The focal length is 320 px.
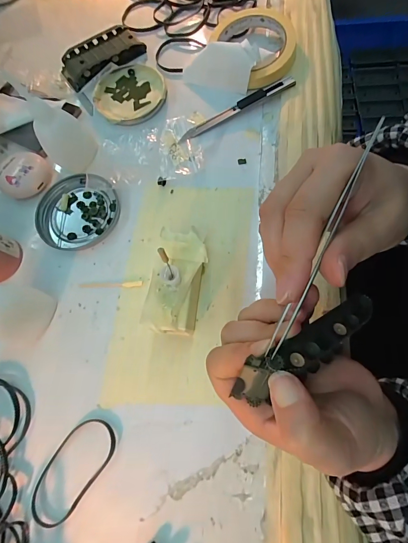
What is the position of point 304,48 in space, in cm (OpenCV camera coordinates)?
(11.6, -25.7, 32.6)

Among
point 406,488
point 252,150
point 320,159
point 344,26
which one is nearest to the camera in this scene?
point 320,159

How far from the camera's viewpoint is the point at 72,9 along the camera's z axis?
1.381 feet

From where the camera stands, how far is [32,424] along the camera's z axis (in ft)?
0.968

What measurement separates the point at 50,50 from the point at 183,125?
214 mm

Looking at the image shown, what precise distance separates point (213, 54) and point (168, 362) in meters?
0.313

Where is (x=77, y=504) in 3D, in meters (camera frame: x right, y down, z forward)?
(-0.088, 0.165, 0.274)

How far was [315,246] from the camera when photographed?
145mm

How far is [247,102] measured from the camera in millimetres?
322

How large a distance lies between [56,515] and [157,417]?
93mm

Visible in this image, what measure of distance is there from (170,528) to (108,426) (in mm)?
82

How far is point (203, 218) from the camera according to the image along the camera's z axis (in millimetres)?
312

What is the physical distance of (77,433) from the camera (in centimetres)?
28.5

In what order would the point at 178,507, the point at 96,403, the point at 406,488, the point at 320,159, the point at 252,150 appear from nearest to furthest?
the point at 320,159, the point at 406,488, the point at 178,507, the point at 96,403, the point at 252,150

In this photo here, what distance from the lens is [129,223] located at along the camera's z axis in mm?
321

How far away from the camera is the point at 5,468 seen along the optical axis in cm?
28.4

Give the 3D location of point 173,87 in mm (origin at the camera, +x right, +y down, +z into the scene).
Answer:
(-33, -217, 354)

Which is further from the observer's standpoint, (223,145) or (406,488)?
(223,145)

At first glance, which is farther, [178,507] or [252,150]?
[252,150]

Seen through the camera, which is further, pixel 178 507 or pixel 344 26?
pixel 344 26

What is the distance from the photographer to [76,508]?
0.897 feet

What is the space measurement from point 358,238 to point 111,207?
249 mm

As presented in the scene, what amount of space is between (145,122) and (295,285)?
282mm
